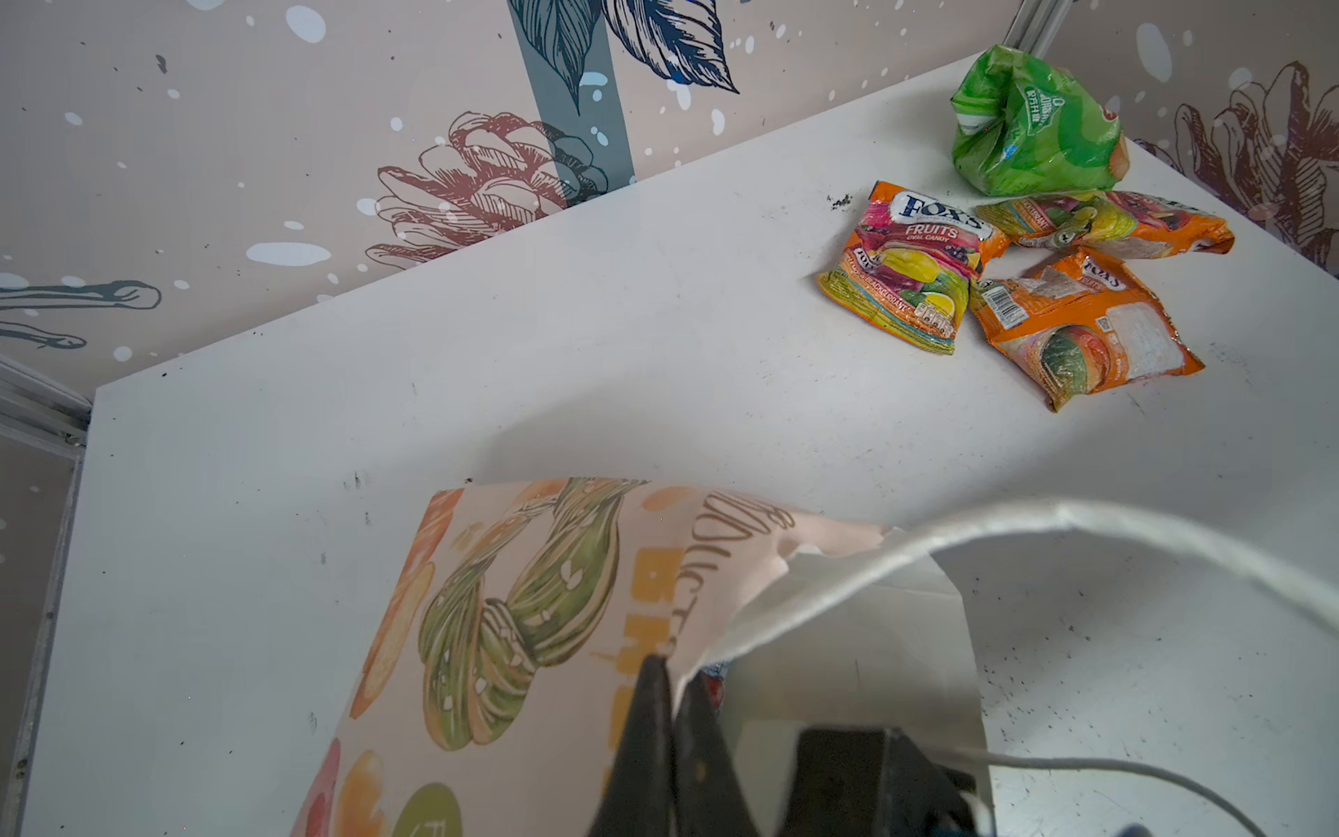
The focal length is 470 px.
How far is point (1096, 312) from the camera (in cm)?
37.8
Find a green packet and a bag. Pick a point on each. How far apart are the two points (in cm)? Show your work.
Green packet: pixel (1039, 137), depth ≈ 43.7 cm
Bag: pixel (1076, 321), depth ≈ 37.7 cm
Gap across the image ≈ 17.0 cm
Depth gap = 43.7 - 37.7 = 6.0 cm
Distance = √(gap across the image² + depth gap²) = √(17.0² + 6.0²) = 18.0 cm
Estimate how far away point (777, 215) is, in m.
0.51
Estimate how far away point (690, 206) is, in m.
0.53
